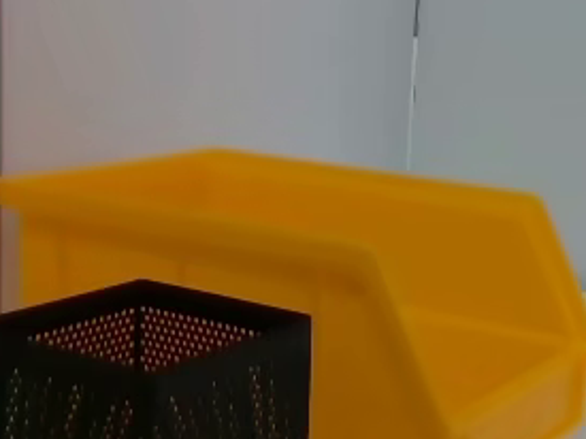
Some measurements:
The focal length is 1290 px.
Point x=335, y=203 or point x=542, y=33: which one is nearer the camera?
Point x=335, y=203.
What depth does the camera see point x=480, y=73 at?
Approx. 899 mm.
From where this photo was taken, how far away is point x=497, y=284?
Approx. 555 mm.
Find the distance between point x=254, y=137 and the camera.
Approx. 768 mm.
point x=77, y=335 further than 1000 mm from cam
Reply YES or NO.
NO.
How far is point x=542, y=69 from where the picture was taken?
Approx. 875 mm.
What's the spatial distance between point x=254, y=137 and point x=480, y=73?
Approx. 209 mm.
